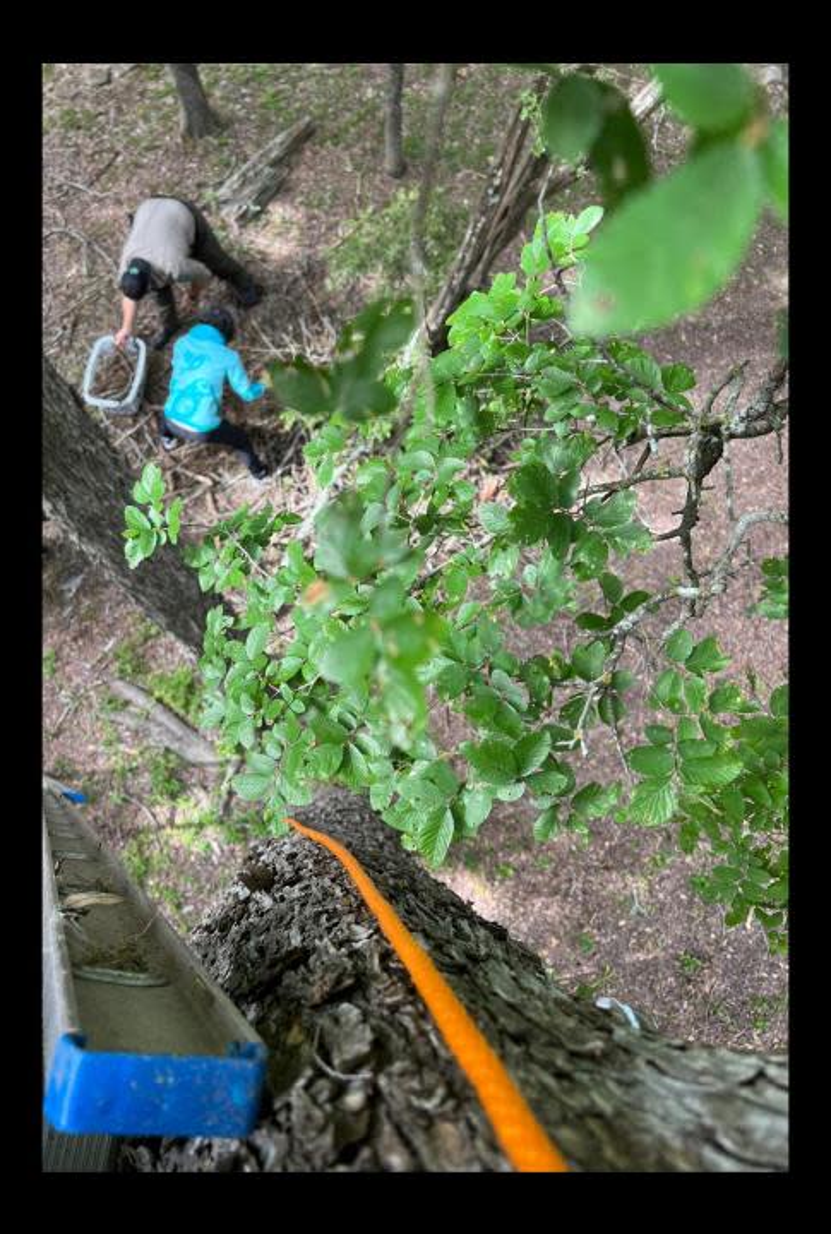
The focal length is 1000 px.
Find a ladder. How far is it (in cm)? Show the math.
Pixel: (129, 1012)
Opposite edges: (47, 778), (173, 1135)
Apparent size = sqrt((173 - 47)^2 + (1135 - 778)^2) = 379 px
Actual size: about 41.6 cm
Depth = focal length * actual size / apparent size = 1000 * 41.6 / 379 = 109.8 cm
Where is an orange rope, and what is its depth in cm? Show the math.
Pixel: (458, 1030)
Opposite edges: (290, 818), (550, 1171)
Apparent size = sqrt((550 - 290)^2 + (1171 - 818)^2) = 438 px
Actual size: about 44.6 cm
Depth = focal length * actual size / apparent size = 1000 * 44.6 / 438 = 101.8 cm
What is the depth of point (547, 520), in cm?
137.2
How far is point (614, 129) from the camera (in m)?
0.69
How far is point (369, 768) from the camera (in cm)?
147.9
